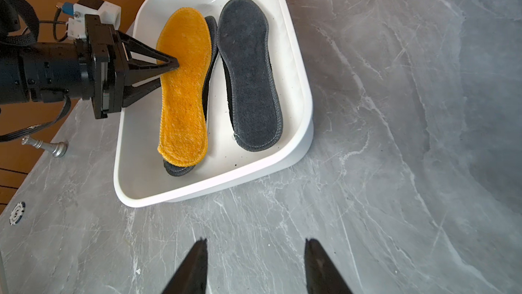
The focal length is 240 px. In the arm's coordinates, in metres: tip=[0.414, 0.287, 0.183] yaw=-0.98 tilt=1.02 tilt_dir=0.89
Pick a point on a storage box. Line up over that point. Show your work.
Storage box: at (217, 180)
Going straight down, the gripper lands at: (332, 255)
Error right in the image ~ -0.086 m
Error up in the image ~ 0.057 m
Image right, in the arm's axes = (cos(yaw), sin(yaw)) = (cos(-0.98), sin(-0.98)) = (0.557, -0.830)
Image up, in the arm's axes = (-sin(yaw), cos(yaw)) = (0.830, 0.557)
Move = error right * image right + error up * image up = -0.086 * (0.557, -0.830) + 0.057 * (0.830, 0.557) = (-0.001, 0.103) m
New position = tip + move = (0.414, 0.287) + (-0.001, 0.103) = (0.413, 0.390) m
Length of the move = sqrt((-0.001)**2 + 0.103**2) = 0.103 m
Lined up before the move (within 0.02 m)? 0.103 >= 0.02, so no
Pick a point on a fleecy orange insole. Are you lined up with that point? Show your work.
Fleecy orange insole: at (184, 82)
Going straight down, the gripper lands at: (332, 255)
Error right in the image ~ -0.168 m
Error up in the image ~ 0.198 m
Image right, in the arm's axes = (cos(yaw), sin(yaw)) = (cos(-0.98), sin(-0.98)) = (0.557, -0.830)
Image up, in the arm's axes = (-sin(yaw), cos(yaw)) = (0.830, 0.557)
Move = error right * image right + error up * image up = -0.168 * (0.557, -0.830) + 0.198 * (0.830, 0.557) = (0.071, 0.250) m
New position = tip + move = (0.414, 0.287) + (0.071, 0.250) = (0.485, 0.537) m
Length of the move = sqrt(0.071**2 + 0.250**2) = 0.260 m
Lined up (within 0.02 m)? 0.260 >= 0.02, so no
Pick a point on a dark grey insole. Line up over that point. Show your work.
Dark grey insole: at (178, 169)
Going straight down, the gripper lands at: (332, 255)
Error right in the image ~ -0.182 m
Error up in the image ~ 0.092 m
Image right, in the arm's axes = (cos(yaw), sin(yaw)) = (cos(-0.98), sin(-0.98)) = (0.557, -0.830)
Image up, in the arm's axes = (-sin(yaw), cos(yaw)) = (0.830, 0.557)
Move = error right * image right + error up * image up = -0.182 * (0.557, -0.830) + 0.092 * (0.830, 0.557) = (-0.025, 0.202) m
New position = tip + move = (0.414, 0.287) + (-0.025, 0.202) = (0.389, 0.489) m
Length of the move = sqrt((-0.025)**2 + 0.202**2) = 0.204 m
Lined up before the move (within 0.02 m)? 0.204 >= 0.02, so no
